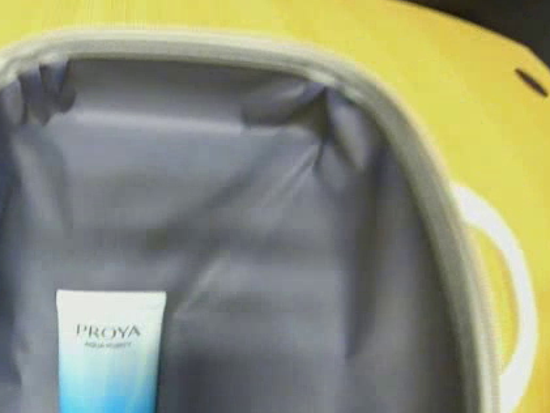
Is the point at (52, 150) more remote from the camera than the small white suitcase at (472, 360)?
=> yes
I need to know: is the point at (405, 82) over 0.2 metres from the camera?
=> yes
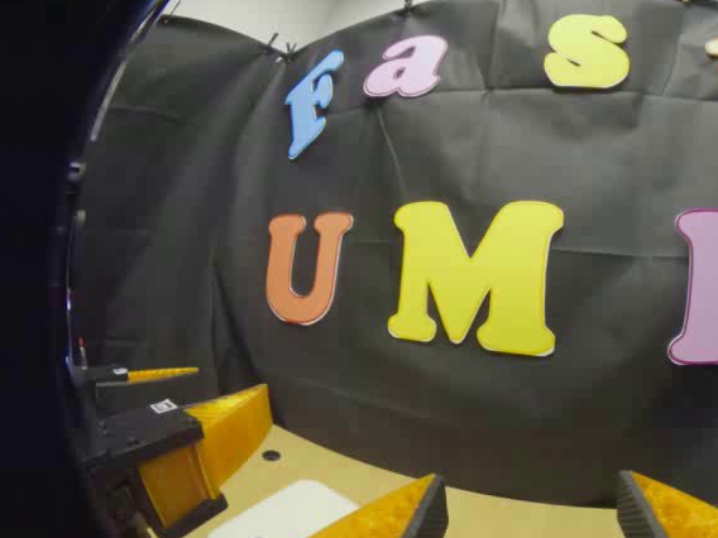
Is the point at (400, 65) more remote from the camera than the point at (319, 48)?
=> no
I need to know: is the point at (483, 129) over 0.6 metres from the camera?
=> yes
